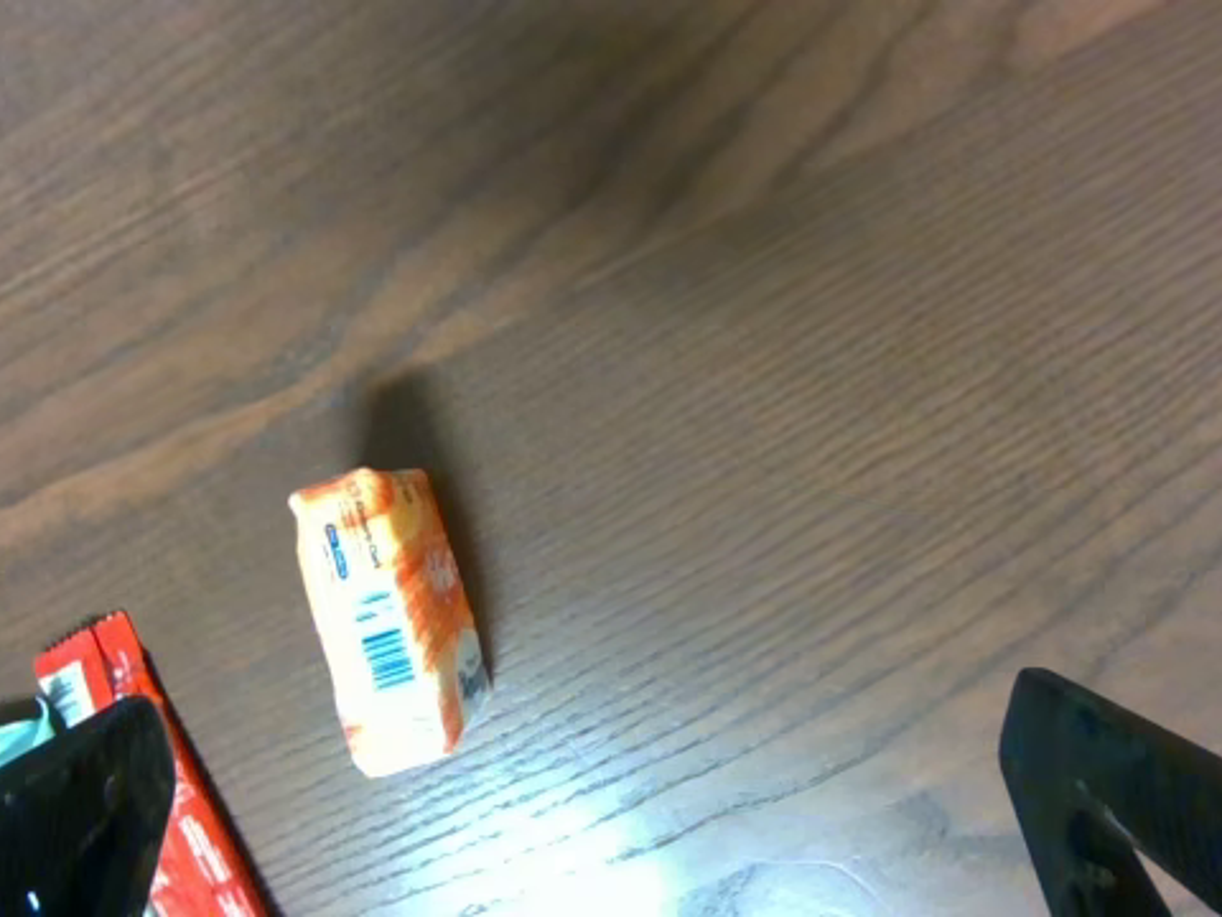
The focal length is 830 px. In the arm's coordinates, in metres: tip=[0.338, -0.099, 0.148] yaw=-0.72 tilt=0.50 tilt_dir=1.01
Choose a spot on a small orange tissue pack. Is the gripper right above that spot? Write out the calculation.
Small orange tissue pack: at (390, 610)
Where the gripper would land: (612, 602)
Offset right in the picture ≈ -0.053 m
Offset up in the picture ≈ 0.003 m
Picture right, in the arm's axes = (cos(yaw), sin(yaw)) = (cos(-0.72), sin(-0.72)) = (0.752, -0.659)
Picture up, in the arm's axes = (-sin(yaw), cos(yaw)) = (0.659, 0.752)
Move = offset right × picture right + offset up × picture up = -0.053 × (0.752, -0.659) + 0.003 × (0.659, 0.752) = (-0.038, 0.037) m
New position = tip + move = (0.338, -0.099) + (-0.038, 0.037) = (0.300, -0.062) m
Length of the move = √((-0.038)² + 0.037²) = 0.053 m
Lined up (within 0.02 m)? 0.053 ≥ 0.02, so no
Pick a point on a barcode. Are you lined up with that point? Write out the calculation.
Barcode: at (62, 686)
Where the gripper would land: (612, 602)
Offset right in the picture ≈ -0.176 m
Offset up in the picture ≈ -0.031 m
Picture right, in the arm's axes = (cos(yaw), sin(yaw)) = (cos(-0.72), sin(-0.72)) = (0.752, -0.659)
Picture up, in the arm's axes = (-sin(yaw), cos(yaw)) = (0.659, 0.752)
Move = offset right × picture right + offset up × picture up = -0.176 × (0.752, -0.659) + (-0.031) × (0.659, 0.752) = (-0.153, 0.093) m
New position = tip + move = (0.338, -0.099) + (-0.153, 0.093) = (0.185, -0.006) m
Length of the move = √((-0.153)² + 0.093²) = 0.179 m
Lined up (within 0.02 m)? 0.179 ≥ 0.02, so no
